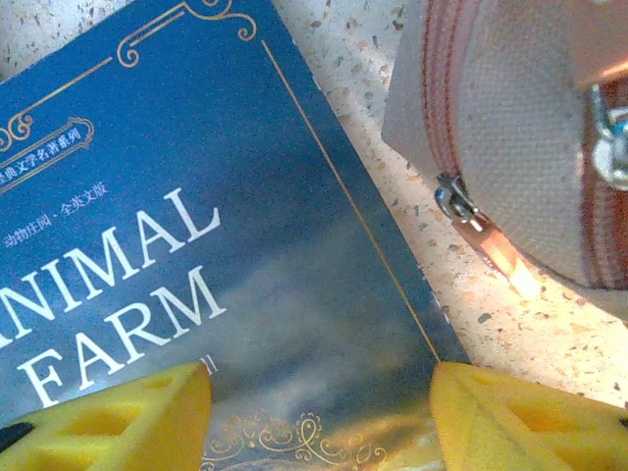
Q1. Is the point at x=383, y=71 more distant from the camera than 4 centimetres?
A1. yes

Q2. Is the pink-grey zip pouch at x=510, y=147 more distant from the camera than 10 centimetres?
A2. no

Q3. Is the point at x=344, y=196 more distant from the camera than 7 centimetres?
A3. yes

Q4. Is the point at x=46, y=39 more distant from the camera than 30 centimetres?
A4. no

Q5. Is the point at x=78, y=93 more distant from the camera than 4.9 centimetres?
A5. yes

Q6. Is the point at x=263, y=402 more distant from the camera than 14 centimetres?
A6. no

